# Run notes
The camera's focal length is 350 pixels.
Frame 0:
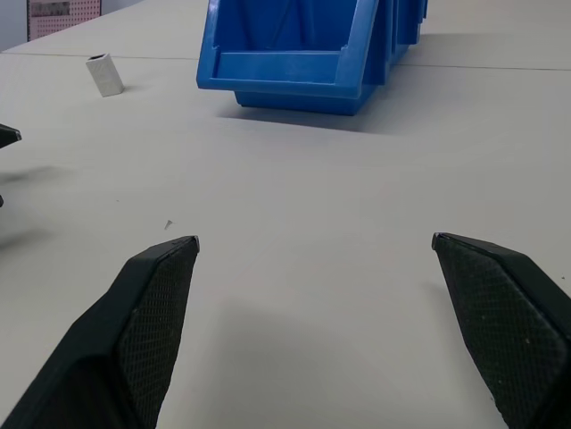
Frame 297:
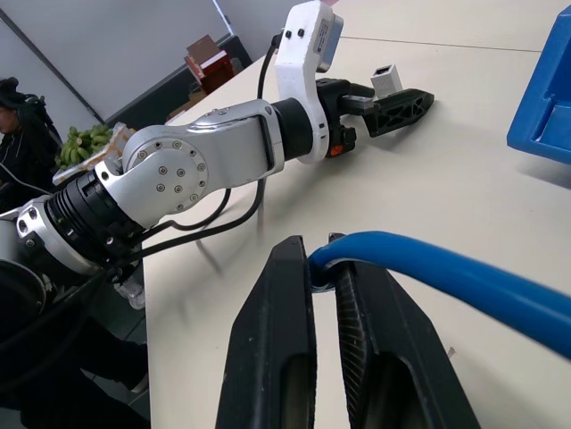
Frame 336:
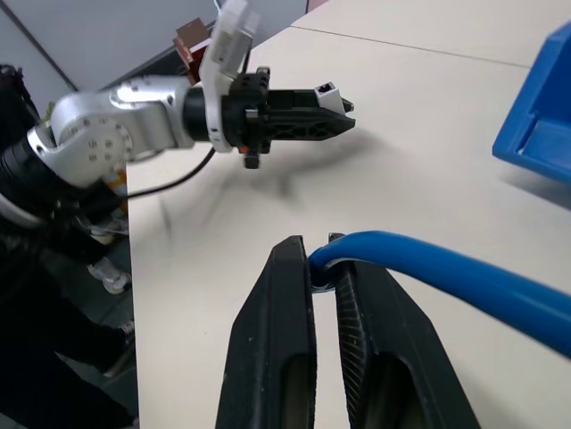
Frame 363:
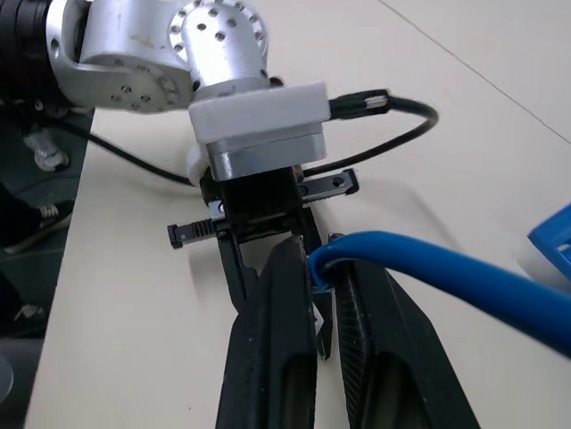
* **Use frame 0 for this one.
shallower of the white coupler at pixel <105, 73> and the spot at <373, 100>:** the spot at <373, 100>
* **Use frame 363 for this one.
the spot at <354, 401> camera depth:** 3 in
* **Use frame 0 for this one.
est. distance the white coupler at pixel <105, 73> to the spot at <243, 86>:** 7 in
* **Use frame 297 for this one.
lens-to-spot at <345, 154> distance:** 12 in
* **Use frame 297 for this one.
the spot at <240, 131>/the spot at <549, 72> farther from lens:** the spot at <240, 131>
